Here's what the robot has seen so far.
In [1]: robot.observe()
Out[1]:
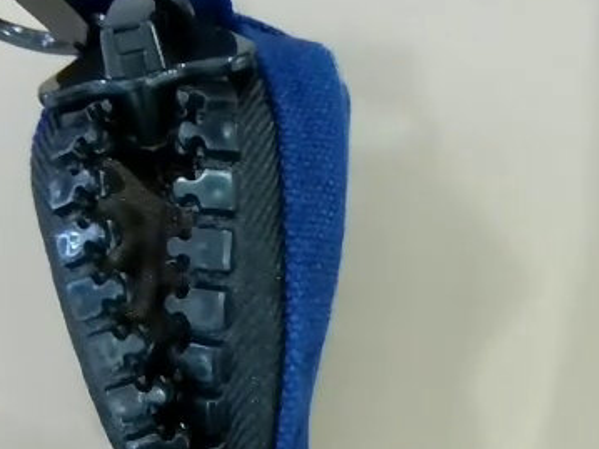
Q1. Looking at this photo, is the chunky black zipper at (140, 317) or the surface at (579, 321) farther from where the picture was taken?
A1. The surface at (579, 321)

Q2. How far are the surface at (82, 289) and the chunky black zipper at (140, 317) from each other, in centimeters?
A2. 1.0 cm

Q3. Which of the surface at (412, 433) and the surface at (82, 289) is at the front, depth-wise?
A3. The surface at (82, 289)

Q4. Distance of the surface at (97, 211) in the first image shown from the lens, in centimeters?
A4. 9.2 cm

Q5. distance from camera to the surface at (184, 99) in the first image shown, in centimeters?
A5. 9.6 cm

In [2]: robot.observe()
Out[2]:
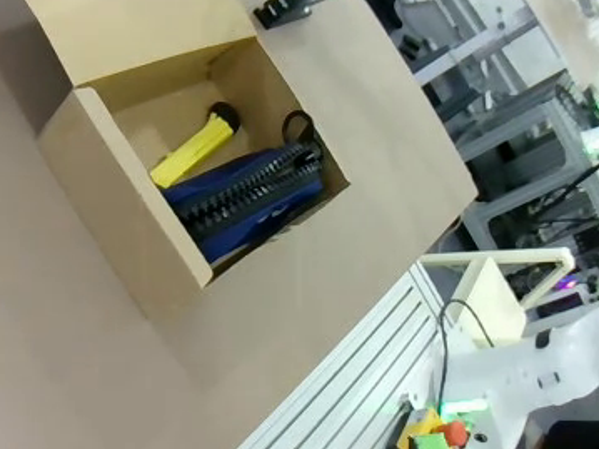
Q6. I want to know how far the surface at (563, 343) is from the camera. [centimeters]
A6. 82.1 cm

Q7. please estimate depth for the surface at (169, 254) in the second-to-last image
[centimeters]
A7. 9.2 cm

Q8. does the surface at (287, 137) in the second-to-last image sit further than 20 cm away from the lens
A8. No

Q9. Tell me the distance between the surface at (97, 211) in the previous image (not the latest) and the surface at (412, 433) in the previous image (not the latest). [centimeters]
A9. 17.1 cm

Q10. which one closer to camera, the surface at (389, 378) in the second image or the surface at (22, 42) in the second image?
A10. The surface at (22, 42) in the second image

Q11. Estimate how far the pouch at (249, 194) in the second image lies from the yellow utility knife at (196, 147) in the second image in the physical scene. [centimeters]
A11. 11.9 cm

